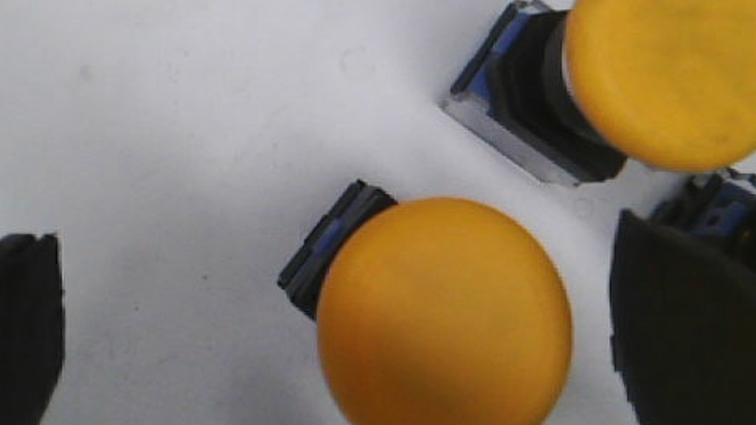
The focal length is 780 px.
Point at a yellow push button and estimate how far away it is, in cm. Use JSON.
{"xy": [446, 315], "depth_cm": 11.5}
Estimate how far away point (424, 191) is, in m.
0.195
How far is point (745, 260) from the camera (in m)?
0.163
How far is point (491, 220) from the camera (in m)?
0.119
